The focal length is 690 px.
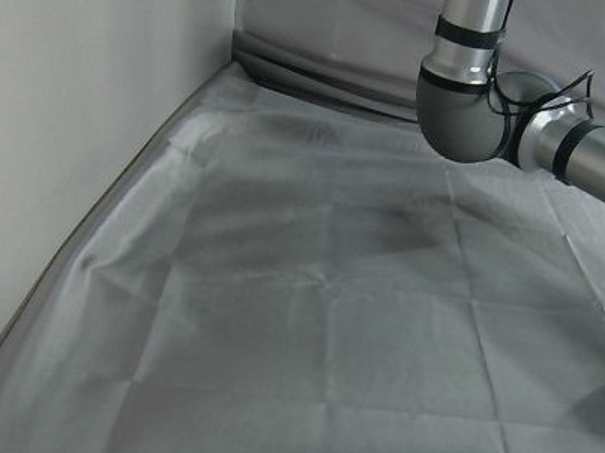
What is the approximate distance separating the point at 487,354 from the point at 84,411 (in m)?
0.432

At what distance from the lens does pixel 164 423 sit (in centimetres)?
62.8

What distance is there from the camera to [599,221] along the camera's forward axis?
110.3 cm

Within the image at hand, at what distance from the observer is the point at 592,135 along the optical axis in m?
0.874

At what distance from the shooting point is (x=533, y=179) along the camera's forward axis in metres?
1.204

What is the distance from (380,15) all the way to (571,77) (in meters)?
0.380

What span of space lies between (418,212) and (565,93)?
27.3cm

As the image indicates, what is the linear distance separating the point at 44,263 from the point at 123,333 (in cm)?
10.4

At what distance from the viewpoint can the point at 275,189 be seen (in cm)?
102.1

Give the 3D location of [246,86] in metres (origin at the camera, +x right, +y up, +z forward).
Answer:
(-0.099, 0.254, 1.285)

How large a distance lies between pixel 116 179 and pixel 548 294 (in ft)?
1.886

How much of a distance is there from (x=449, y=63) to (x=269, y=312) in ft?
1.217

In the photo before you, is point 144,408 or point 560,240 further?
point 560,240

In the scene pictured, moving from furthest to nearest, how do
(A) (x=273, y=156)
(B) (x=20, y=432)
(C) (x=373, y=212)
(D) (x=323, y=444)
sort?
1. (A) (x=273, y=156)
2. (C) (x=373, y=212)
3. (D) (x=323, y=444)
4. (B) (x=20, y=432)

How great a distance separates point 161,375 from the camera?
674 mm

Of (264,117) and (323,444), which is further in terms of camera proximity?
(264,117)

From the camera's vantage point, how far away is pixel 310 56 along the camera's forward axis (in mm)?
1379

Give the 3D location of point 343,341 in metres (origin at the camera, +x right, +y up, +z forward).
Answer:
(0.045, -0.127, 0.761)

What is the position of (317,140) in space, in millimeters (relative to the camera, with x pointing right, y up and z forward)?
(26, 147, 1190)

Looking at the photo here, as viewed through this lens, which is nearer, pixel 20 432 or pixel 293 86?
pixel 20 432

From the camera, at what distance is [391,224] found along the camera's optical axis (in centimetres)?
99.9

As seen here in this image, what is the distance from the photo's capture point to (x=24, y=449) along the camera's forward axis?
576mm

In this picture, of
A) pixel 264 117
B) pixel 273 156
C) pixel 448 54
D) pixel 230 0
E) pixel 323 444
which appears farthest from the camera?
pixel 230 0
